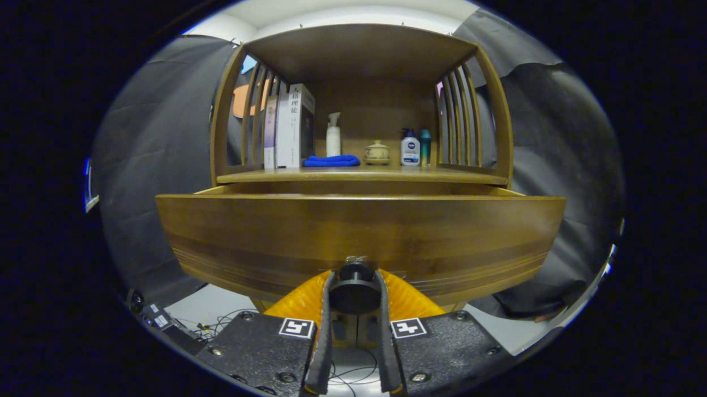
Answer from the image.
The surface at column 510, row 153 vs the surface at column 338, row 199: is the first one farther from the camera? (Y/N)
Y
Depth to the surface at column 420, row 210, please.
About 13.2 cm
How much is the distance from the surface at column 502, row 146 to the surface at column 510, row 153?
About 2.7 cm
